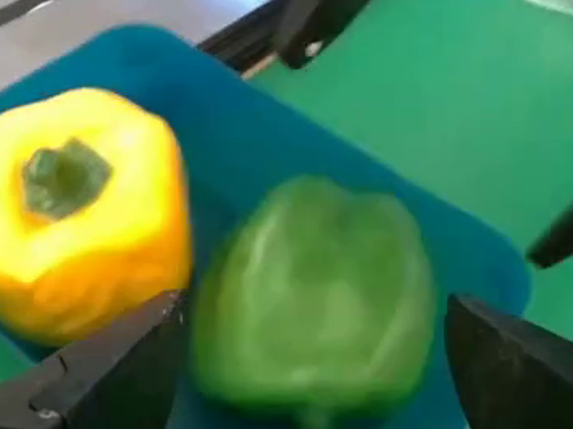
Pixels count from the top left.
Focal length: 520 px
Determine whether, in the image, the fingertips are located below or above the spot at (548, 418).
In the image, the fingertips are above the spot at (548, 418).
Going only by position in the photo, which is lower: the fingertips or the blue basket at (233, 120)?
The fingertips are lower in the photo.
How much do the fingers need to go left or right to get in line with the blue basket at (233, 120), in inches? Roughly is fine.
Close to 1 inch left.
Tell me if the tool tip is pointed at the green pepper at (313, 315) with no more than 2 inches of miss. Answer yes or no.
Yes
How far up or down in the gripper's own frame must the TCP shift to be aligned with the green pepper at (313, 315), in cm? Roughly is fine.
Go 2 centimetres down.
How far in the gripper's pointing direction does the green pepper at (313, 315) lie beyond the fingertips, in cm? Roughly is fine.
Close to 4 centimetres.
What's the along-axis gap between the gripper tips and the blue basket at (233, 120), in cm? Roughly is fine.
Around 12 centimetres to go.
